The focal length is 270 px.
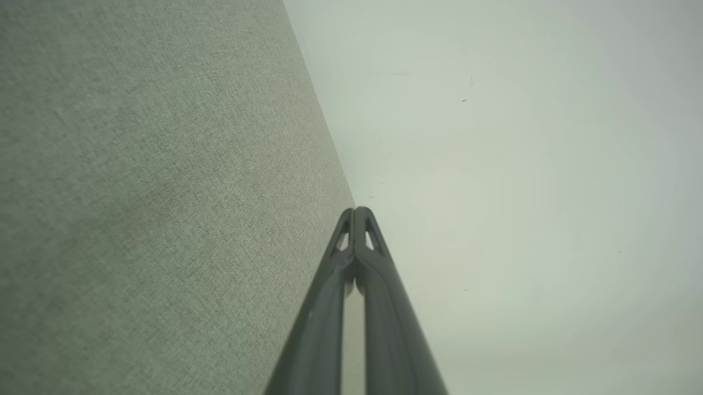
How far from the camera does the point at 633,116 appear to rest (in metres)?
0.382

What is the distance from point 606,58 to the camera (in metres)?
0.365

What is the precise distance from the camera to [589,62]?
371 millimetres
